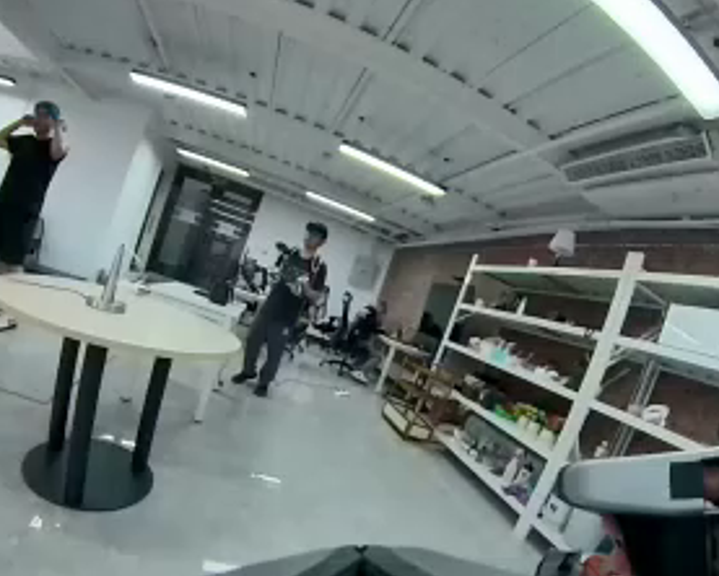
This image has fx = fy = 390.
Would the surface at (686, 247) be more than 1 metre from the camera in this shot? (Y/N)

Y

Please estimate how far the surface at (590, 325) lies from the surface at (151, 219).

6.44 metres

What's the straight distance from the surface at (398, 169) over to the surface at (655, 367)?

3.02 metres

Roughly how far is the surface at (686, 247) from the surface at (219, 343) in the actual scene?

3.35 metres

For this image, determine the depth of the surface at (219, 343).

1.44 metres

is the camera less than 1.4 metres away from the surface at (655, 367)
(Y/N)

N

